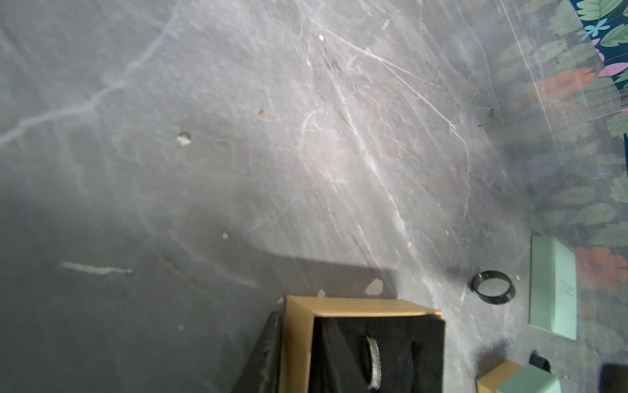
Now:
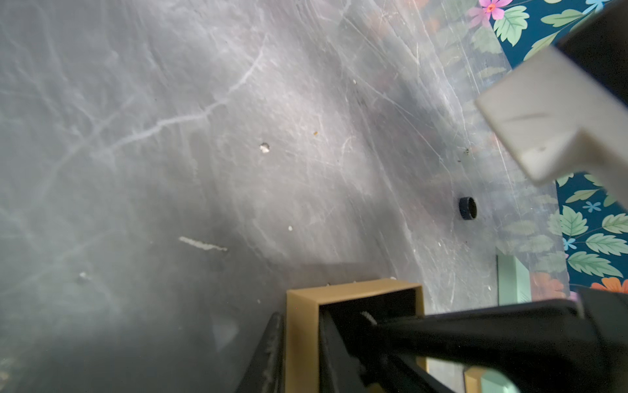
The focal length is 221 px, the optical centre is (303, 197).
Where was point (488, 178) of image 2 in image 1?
[523, 143]
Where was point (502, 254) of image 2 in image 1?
[538, 235]
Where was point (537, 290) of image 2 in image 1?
[587, 273]
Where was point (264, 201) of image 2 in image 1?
[185, 206]
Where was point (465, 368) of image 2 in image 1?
[479, 375]
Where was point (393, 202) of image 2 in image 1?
[379, 188]
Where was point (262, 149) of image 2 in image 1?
[180, 140]
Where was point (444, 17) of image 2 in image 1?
out of view
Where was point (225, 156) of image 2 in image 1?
[124, 155]
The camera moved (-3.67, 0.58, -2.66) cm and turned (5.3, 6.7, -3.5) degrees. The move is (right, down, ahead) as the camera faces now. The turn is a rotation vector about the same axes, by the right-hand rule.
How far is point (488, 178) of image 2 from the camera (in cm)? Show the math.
Same point in image 1: (523, 143)
Lens distortion: small
With the camera's turn undone = (523, 143) rotated by (-5.3, -6.7, 3.5) degrees = (476, 180)
Parallax in x = 476 - 488 = -12 px
Pixels from centre = 476 - 303 = 173 px
Depth = (focal length * move right - pixels from centre * move ahead) / parallax = (221 * (-3.67) - 173 * (-2.66)) / (-12) = (-811.07 - (-460.18)) / (-12) = -350.89 / (-12) = 29.2 cm
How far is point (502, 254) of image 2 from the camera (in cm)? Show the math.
Same point in image 1: (538, 235)
Lens distortion: small
With the camera's turn undone = (538, 235) rotated by (-5.3, -6.7, 3.5) degrees = (490, 264)
Parallax in x = 490 - 502 = -12 px
Pixels from centre = 490 - 303 = 187 px
Depth = (focal length * move right - pixels from centre * move ahead) / parallax = (221 * (-3.67) - 187 * (-2.66)) / (-12) = (-811.07 - (-497.42)) / (-12) = -313.65 / (-12) = 26.1 cm
